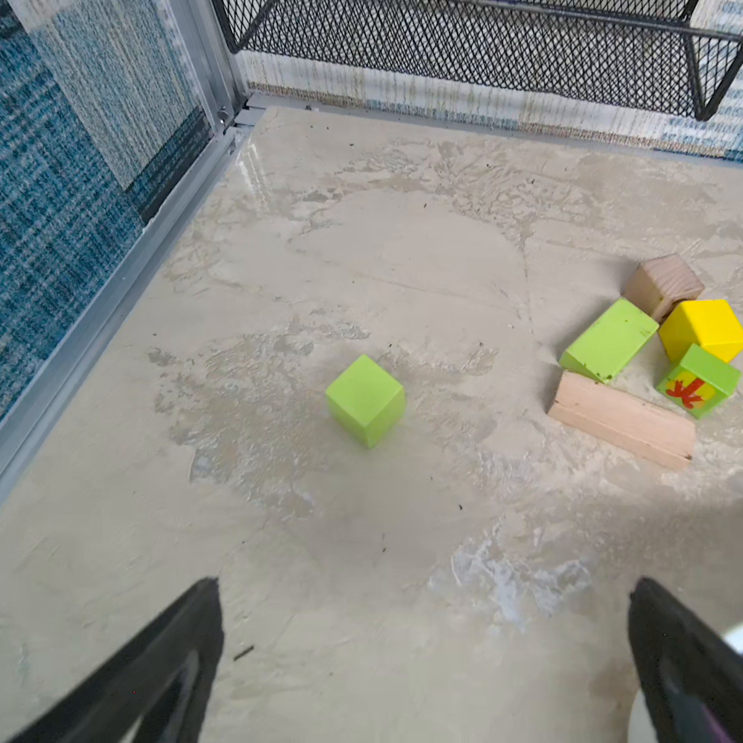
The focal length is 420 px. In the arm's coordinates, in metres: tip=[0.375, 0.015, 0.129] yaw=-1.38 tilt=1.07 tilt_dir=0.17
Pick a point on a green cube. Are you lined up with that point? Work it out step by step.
Green cube: at (366, 399)
Going straight down, the gripper lands at: (419, 629)
Gap right in the picture ≈ -0.028 m
Gap up in the picture ≈ 0.093 m
Picture right, in the arm's axes = (cos(yaw), sin(yaw)) = (cos(-1.38), sin(-1.38)) = (0.190, -0.982)
Picture up, in the arm's axes = (-sin(yaw), cos(yaw)) = (0.982, 0.190)
Move = gap right × picture right + gap up × picture up = -0.028 × (0.190, -0.982) + 0.093 × (0.982, 0.190) = (0.086, 0.045) m
New position = tip + move = (0.375, 0.015) + (0.086, 0.045) = (0.461, 0.060) m
Distance to move = √(0.086² + 0.045²) = 0.097 m
Lined up (within 0.02 m)? 0.097 ≥ 0.02, so no
